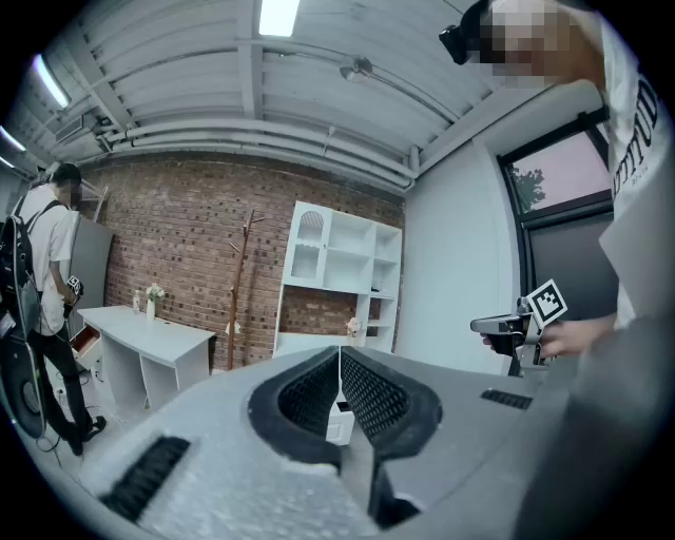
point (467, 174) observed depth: 1.11 m.
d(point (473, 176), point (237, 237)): 2.22 m.
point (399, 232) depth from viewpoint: 1.48 m.
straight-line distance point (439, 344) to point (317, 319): 1.14 m.
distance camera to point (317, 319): 1.46 m.
